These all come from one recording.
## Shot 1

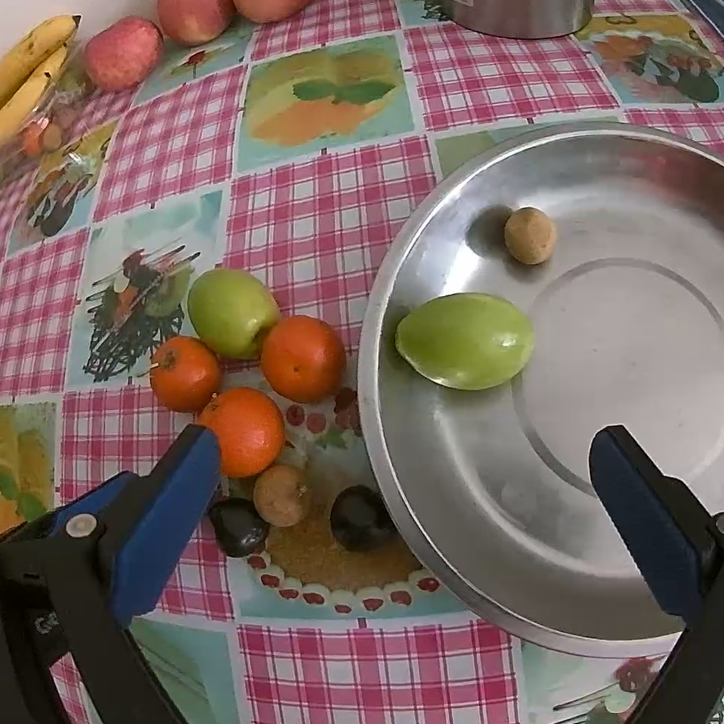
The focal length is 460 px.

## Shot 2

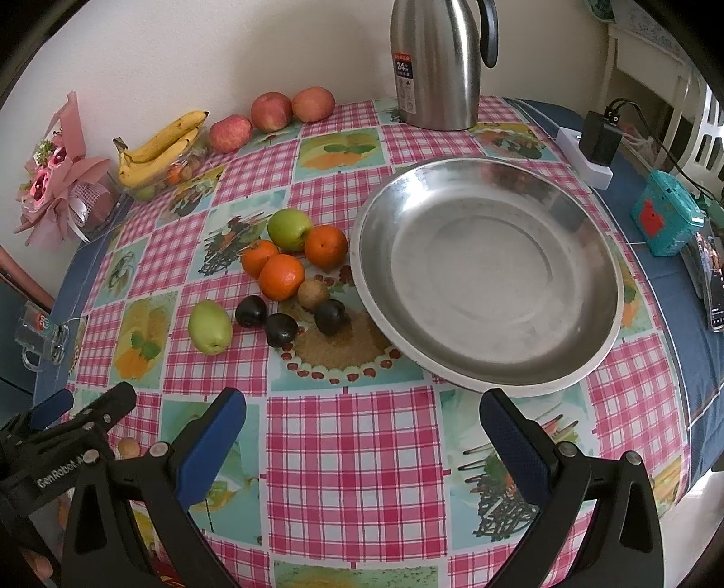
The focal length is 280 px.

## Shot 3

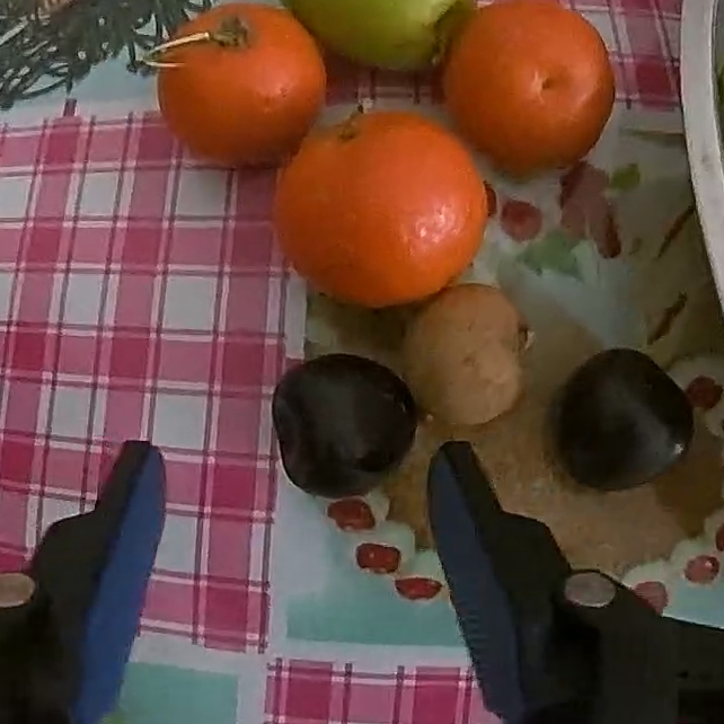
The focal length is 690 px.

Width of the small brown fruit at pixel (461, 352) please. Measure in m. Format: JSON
{"answer_m": 0.024}

